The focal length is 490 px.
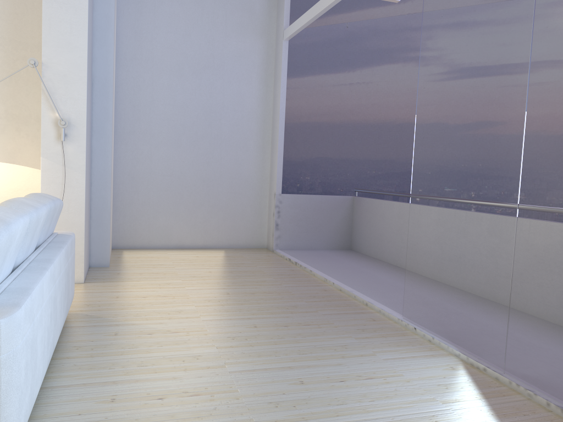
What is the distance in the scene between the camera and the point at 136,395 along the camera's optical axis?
222 centimetres

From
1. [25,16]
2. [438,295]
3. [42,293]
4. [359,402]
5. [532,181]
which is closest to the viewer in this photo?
[42,293]

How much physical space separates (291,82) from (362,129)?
191 centimetres

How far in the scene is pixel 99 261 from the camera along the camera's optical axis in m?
4.99

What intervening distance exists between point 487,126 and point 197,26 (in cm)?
454

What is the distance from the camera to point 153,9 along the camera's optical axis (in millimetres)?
6042

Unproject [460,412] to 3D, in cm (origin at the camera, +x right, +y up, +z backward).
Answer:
(81, -91, -221)

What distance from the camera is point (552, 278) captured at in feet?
7.59

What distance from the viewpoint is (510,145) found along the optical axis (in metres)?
2.58

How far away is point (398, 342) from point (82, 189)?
288 cm

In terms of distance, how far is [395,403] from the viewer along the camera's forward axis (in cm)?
226

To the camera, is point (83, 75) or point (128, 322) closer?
point (128, 322)

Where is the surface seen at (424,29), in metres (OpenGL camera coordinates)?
(0.98, 1.25, -3.35)

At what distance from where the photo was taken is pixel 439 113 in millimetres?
3174

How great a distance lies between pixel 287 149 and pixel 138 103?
4.56 m

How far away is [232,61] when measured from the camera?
6.39 m

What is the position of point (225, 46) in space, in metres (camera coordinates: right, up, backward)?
(-0.73, 2.14, -6.35)

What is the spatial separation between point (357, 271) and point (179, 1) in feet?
13.1

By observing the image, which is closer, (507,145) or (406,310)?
(507,145)

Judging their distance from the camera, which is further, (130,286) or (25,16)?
(25,16)

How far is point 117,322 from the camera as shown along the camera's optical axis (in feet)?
10.7

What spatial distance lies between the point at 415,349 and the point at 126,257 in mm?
3693

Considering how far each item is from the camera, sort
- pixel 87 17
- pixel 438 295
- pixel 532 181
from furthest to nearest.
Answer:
pixel 87 17 → pixel 438 295 → pixel 532 181
